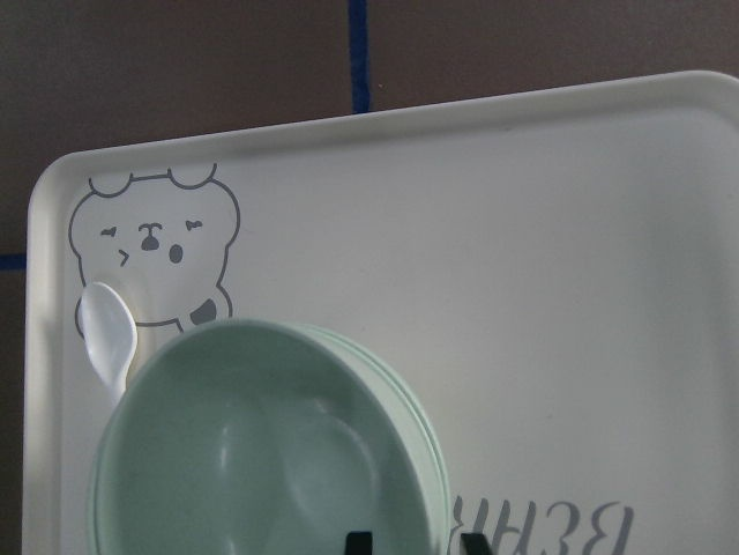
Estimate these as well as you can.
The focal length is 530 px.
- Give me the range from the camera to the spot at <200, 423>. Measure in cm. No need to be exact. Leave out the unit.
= 22
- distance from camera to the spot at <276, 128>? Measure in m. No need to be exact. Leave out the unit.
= 0.28
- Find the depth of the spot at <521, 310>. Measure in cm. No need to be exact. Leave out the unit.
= 24
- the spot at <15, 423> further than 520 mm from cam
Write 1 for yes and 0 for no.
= 0
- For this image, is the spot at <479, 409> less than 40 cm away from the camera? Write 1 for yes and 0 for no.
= 1
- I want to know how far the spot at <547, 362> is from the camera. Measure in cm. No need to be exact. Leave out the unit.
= 24
